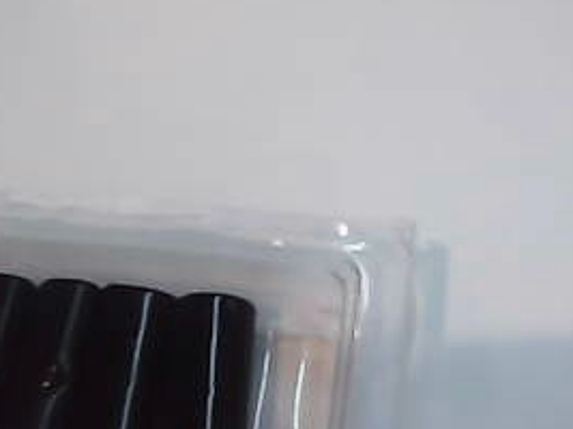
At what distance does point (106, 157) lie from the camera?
8.71 inches

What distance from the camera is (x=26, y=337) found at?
17.9 centimetres

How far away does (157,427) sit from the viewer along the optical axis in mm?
168

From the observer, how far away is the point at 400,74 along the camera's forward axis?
0.707 feet

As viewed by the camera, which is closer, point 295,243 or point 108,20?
point 295,243

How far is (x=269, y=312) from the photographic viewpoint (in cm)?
19.9

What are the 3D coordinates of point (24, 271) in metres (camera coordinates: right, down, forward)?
(-0.058, 0.013, 0.213)

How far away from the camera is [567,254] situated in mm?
193

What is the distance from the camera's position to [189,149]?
217 millimetres

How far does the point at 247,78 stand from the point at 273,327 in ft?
0.194

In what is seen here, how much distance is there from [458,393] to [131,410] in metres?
0.061

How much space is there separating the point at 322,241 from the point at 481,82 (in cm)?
4.8

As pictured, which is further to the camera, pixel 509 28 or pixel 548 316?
pixel 509 28

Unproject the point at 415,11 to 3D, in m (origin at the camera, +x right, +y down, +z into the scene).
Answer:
(0.029, -0.046, 0.221)

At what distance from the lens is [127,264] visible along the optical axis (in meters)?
0.209

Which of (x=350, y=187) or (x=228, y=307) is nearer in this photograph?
(x=228, y=307)

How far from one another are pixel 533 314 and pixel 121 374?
7.7 cm

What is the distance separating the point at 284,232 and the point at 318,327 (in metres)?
0.021

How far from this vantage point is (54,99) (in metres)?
0.230

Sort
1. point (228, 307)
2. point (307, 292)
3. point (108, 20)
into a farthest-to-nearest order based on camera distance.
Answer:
1. point (108, 20)
2. point (307, 292)
3. point (228, 307)

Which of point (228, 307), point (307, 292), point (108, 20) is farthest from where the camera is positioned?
point (108, 20)

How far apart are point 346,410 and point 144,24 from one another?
0.105 meters

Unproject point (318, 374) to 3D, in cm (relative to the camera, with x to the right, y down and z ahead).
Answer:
(0.6, 3.0, 19.2)
